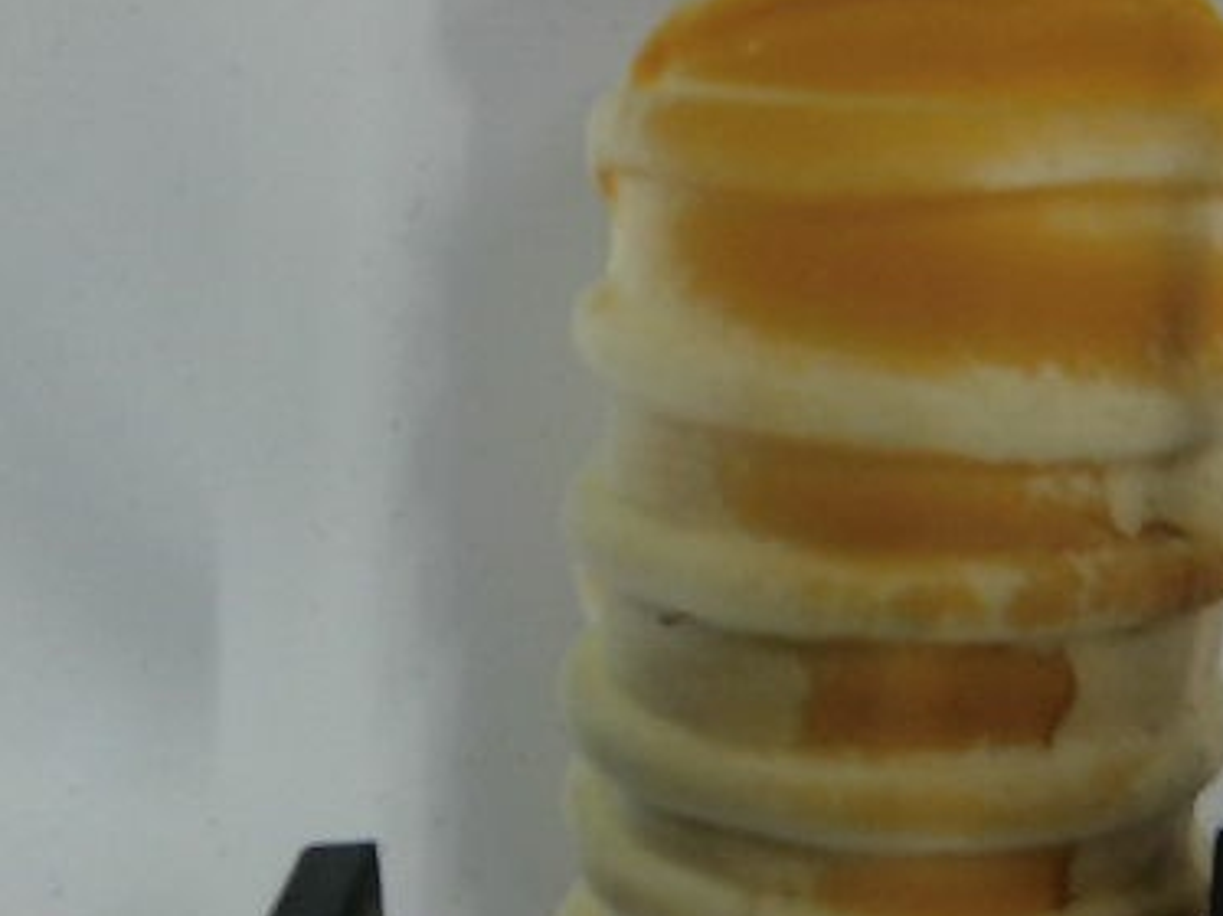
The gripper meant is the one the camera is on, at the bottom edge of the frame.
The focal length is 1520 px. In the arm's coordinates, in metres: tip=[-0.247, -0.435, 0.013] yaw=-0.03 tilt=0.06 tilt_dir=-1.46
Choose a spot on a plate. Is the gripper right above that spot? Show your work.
Plate: at (116, 233)
Going straight down, the gripper lands at: (788, 881)
Gap right in the image ≈ -0.070 m
Gap up in the image ≈ 0.069 m
Image right, in the arm's axes = (cos(yaw), sin(yaw)) = (cos(-0.03), sin(-0.03)) = (1.000, -0.030)
Image up, in the arm's axes = (-sin(yaw), cos(yaw)) = (0.030, 1.000)
Move = gap right × image right + gap up × image up = -0.070 × (1.000, -0.030) + 0.069 × (0.030, 1.000) = (-0.068, 0.071) m
Goal = tip + move = (-0.247, -0.435) + (-0.068, 0.071) = (-0.315, -0.364) m
Length of the move = √((-0.068)² + 0.071²) = 0.098 m
Lined up (within 0.02 m)? 0.098 ≥ 0.02, so no
